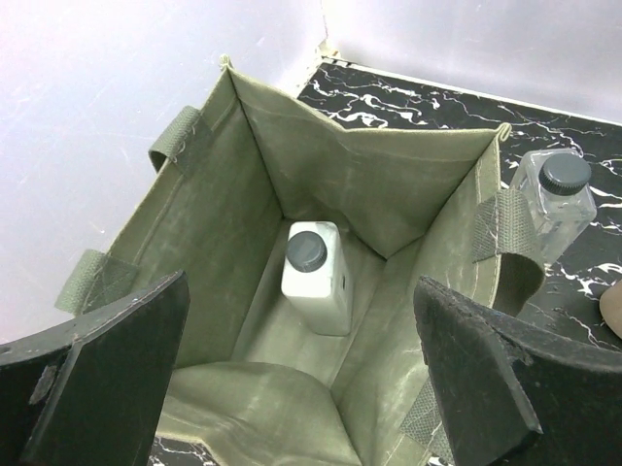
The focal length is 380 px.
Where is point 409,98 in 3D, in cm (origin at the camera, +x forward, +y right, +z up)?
(61.8, 17.2, 22.3)

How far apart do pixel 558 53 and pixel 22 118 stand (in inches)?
25.81

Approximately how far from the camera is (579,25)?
485 millimetres

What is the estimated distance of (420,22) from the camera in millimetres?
595

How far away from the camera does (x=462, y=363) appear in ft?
0.336

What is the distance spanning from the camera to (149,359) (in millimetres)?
113

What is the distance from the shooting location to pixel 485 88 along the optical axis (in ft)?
2.024

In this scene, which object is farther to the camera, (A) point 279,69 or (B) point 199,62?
(A) point 279,69

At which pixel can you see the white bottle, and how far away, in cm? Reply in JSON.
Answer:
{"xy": [316, 277], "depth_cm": 33.3}

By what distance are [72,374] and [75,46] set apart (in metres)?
0.410

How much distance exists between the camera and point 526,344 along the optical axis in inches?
3.12

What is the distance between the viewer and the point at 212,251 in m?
0.348

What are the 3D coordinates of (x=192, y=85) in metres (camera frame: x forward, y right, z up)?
(0.512, -0.150, 0.202)

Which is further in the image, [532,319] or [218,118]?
[532,319]

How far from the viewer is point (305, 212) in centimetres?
48.5

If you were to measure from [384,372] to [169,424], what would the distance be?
15.3 cm

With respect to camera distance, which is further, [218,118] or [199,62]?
[199,62]

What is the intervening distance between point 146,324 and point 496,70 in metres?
0.652
